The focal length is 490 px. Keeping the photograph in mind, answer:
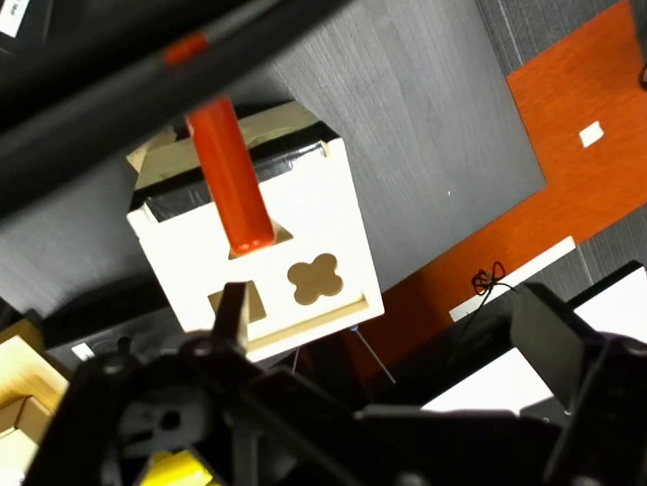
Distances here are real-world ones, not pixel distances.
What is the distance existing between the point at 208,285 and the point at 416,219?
10.13 inches

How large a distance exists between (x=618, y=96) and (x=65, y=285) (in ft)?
4.969

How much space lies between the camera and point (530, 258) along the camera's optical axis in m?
1.642

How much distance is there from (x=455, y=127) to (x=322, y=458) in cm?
45.4

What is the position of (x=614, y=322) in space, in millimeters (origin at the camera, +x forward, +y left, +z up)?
(807, -451, -125)

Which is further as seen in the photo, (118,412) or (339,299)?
(339,299)

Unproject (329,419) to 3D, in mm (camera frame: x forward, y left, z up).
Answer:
(86, -1, -30)

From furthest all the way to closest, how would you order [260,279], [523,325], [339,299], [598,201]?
[598,201] > [339,299] > [260,279] > [523,325]

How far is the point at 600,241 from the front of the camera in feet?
5.476

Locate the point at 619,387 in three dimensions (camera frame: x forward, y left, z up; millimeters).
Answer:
(99, -56, -27)

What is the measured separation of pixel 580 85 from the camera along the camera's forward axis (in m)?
1.403

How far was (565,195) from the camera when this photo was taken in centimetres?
155.9

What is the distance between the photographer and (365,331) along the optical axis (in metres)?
1.616

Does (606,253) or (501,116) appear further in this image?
(606,253)

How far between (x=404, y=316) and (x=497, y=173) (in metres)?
1.154

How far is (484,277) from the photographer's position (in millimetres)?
1635

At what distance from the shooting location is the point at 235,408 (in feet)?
0.306

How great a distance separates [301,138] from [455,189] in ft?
0.783

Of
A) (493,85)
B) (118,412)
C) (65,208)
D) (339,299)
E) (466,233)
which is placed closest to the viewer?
(118,412)

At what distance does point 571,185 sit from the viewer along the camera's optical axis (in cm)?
154.8

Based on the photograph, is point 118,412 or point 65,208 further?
point 65,208

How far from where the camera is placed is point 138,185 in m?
0.340

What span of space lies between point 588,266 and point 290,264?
1.621 m
